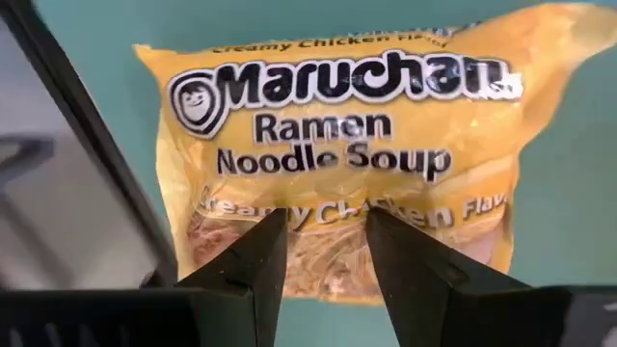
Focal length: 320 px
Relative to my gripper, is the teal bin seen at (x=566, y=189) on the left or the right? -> It's right for the teal bin seen at (x=566, y=189).
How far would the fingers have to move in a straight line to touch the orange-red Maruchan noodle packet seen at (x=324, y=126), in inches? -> Around 1.5 in, I'd say.
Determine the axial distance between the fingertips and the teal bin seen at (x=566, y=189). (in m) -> Approximately 0.017 m.
